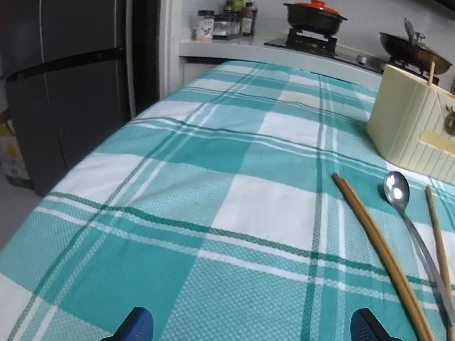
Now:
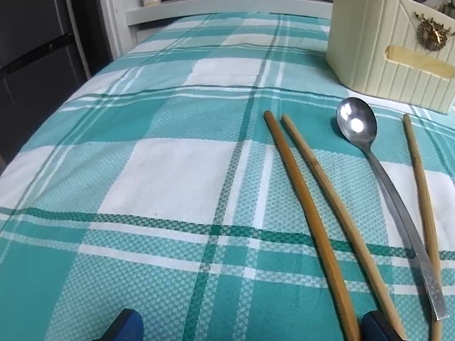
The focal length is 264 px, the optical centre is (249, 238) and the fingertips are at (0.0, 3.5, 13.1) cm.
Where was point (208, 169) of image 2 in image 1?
[301, 211]
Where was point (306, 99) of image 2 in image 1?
[358, 166]
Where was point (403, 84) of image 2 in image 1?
[427, 160]
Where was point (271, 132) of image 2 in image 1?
[340, 191]
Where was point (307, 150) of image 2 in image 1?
[364, 207]
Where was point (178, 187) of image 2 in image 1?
[281, 220]
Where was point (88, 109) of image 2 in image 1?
[170, 132]
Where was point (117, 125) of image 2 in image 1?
[209, 155]
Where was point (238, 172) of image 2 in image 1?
[323, 217]
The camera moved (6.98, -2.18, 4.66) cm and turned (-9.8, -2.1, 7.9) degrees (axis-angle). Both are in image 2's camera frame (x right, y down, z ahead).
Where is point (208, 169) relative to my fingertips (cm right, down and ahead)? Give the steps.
Same point in image 1: (301, 211)
Lens distortion: small
Corrected for the turn = (301, 211) rotated by (9.8, 2.1, -7.9) degrees = (306, 156)
Parallax in x = 306 - 208 = 98 px
Pixels from centre = 306 - 249 = 57 px
Depth = (focal length * move right - pixels from centre * move ahead) / parallax = (264 * 6.98 - 57 * 4.66) / 98 = (1842.72 - 265.62) / 98 = 1577.1 / 98 = 16.1 cm
Right of the camera ~ -2.6 cm
Down from the camera ~ -4.3 cm
Offset = (right, down, depth) - fingertips = (-2.6, -4.3, 16.1) - (0.0, 3.5, 13.1) = (-2.6, -7.8, 3.0) cm
Between the fingers? no
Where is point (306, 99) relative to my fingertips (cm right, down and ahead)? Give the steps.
Same point in image 1: (358, 166)
Lens distortion: too large to triangulate
Depth ~ 21.3 cm
Right of the camera ~ 5.2 cm
Down from the camera ~ -12.7 cm
Offset = (right, down, depth) - fingertips = (5.2, -12.7, 21.3) - (0.0, 3.5, 13.1) = (5.2, -16.2, 8.2) cm
Between the fingers? no
